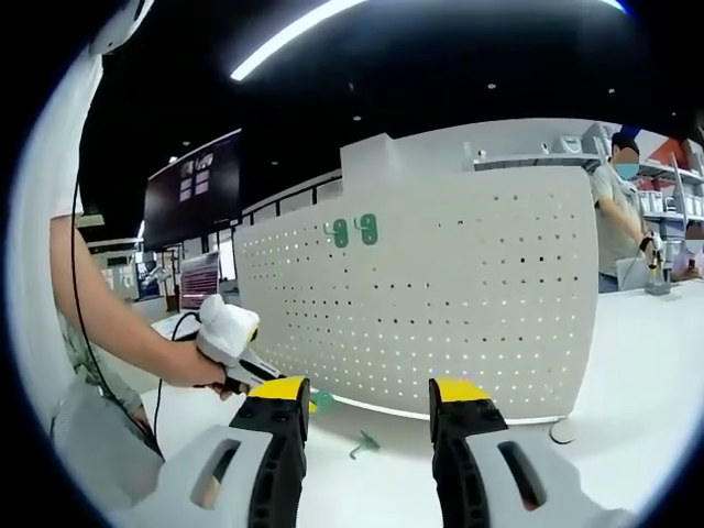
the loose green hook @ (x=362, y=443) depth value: 28 centimetres
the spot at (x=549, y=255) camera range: 22 centimetres
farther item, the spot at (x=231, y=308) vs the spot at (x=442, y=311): the spot at (x=442, y=311)
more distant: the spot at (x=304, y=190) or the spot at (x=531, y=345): the spot at (x=304, y=190)
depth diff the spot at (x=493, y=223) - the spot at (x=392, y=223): -7 centimetres
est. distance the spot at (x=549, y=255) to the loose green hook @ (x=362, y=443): 37 centimetres
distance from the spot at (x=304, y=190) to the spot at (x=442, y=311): 425 centimetres
